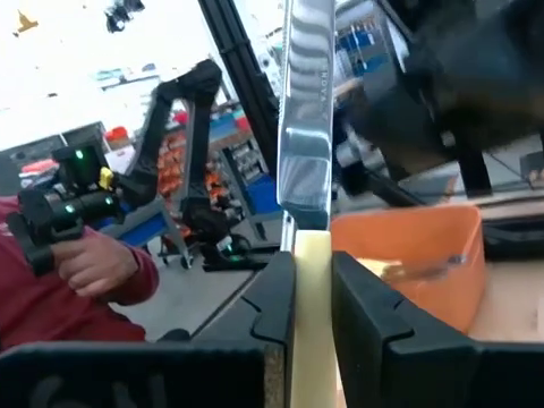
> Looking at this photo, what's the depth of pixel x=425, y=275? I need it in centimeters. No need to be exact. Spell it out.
Thirty-one centimetres.
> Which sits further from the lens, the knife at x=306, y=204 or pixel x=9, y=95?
Pixel x=9, y=95.
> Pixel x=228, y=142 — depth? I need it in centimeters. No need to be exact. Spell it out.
Two hundred seven centimetres.
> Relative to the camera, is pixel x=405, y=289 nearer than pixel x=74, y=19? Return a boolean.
True
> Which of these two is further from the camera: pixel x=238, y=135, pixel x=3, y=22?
Pixel x=3, y=22.
